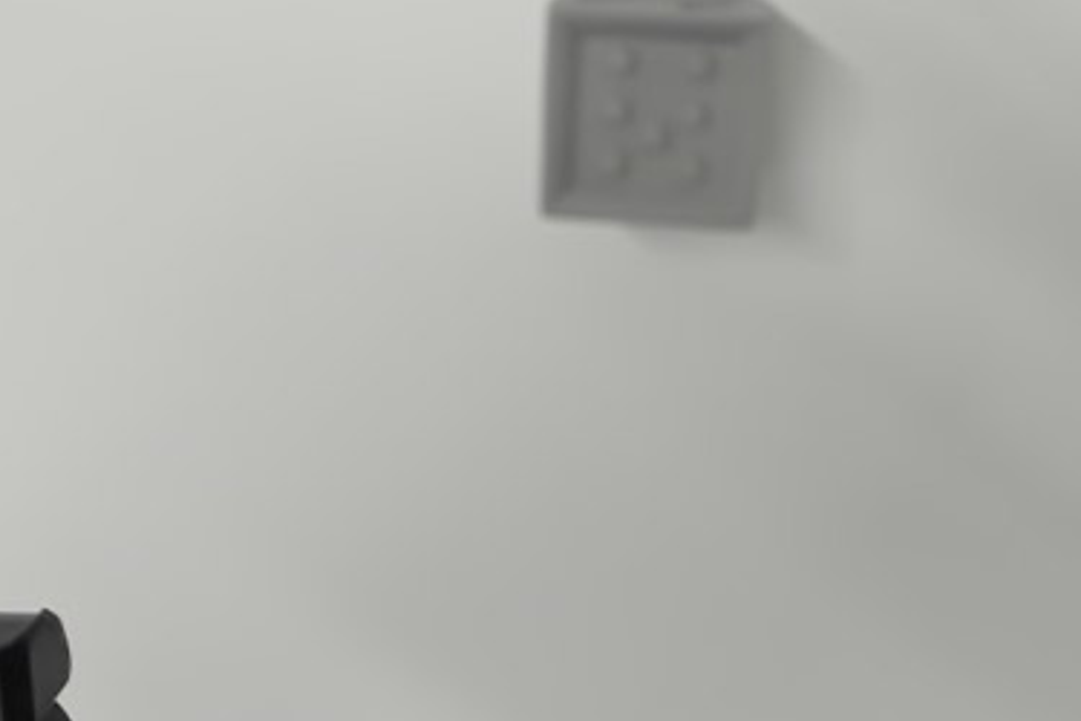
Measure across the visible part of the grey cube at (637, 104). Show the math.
Real span ≈ 5.5 cm
Edges: (550, 99), (771, 112)
Apparent span = √((771 - 550)² + (112 - 99)²) = 221 px
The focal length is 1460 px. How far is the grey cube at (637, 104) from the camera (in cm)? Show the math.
Distance = focal length · real span / apparent span = 1460 · 5.5 / 221 = 36.3 cm
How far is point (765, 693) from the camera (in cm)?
46.0
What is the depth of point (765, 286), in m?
0.423
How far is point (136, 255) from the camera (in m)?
0.419
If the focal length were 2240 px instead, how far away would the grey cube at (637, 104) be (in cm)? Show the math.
Distance = focal length · real span / apparent span = 2240 · 5.5 / 221 = 55.7 cm
